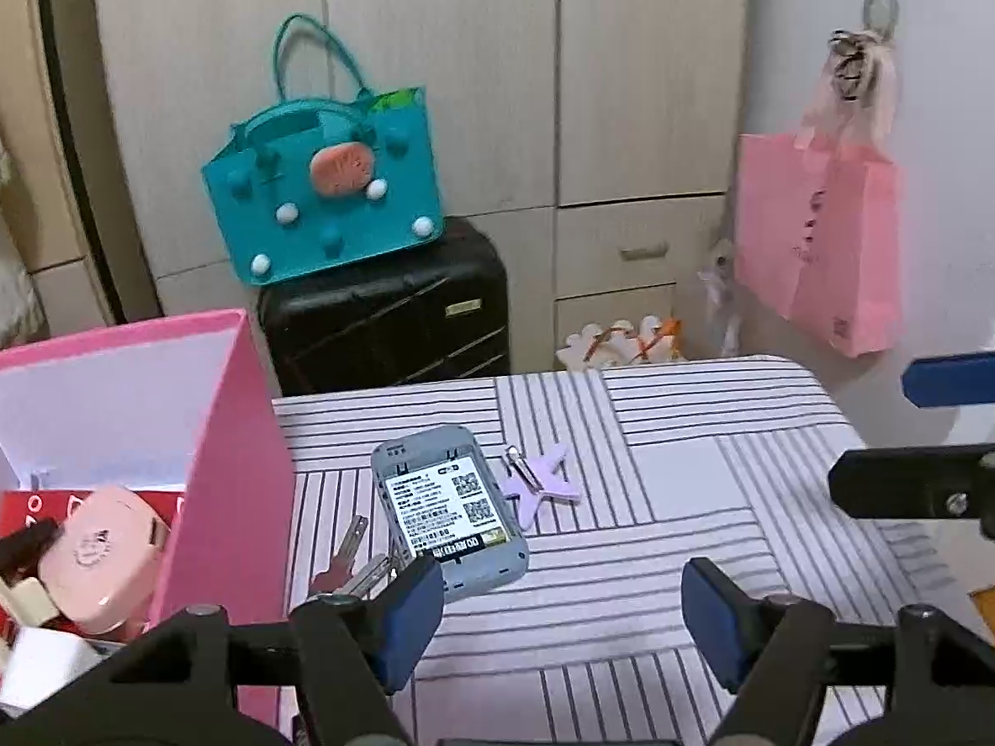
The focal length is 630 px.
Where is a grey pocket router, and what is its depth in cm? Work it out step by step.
Location: (451, 515)
Endpoints: (390, 532), (504, 494)
Size in pixels = √((504 − 390)² + (532 − 494)²) = 120 px
Actual size ≈ 6.1 cm
Distance = focal length × actual size ÷ size in pixels = 630 × 6.1 ÷ 120 = 32.0 cm
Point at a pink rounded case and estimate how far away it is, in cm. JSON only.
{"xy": [102, 561], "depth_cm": 23.4}
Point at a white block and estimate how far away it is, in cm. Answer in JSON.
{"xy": [39, 662], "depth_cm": 18.3}
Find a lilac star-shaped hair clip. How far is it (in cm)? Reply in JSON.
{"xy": [543, 477], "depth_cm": 33.5}
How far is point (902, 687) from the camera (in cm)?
6.6
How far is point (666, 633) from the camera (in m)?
0.273
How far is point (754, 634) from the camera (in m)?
0.100
